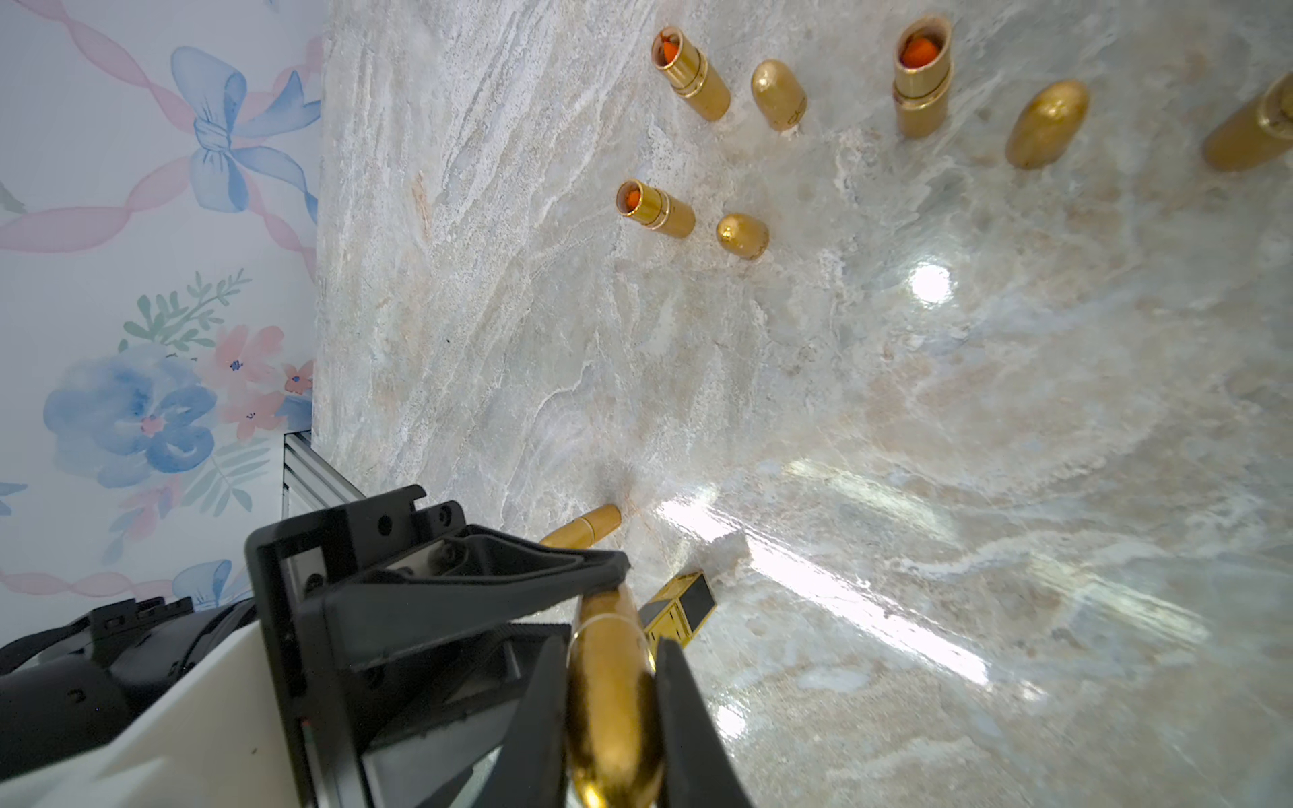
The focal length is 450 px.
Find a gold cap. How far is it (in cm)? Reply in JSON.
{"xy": [1052, 116], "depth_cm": 15.4}
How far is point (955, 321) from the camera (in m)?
0.20
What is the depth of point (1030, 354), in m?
0.19
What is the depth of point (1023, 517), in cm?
19.6
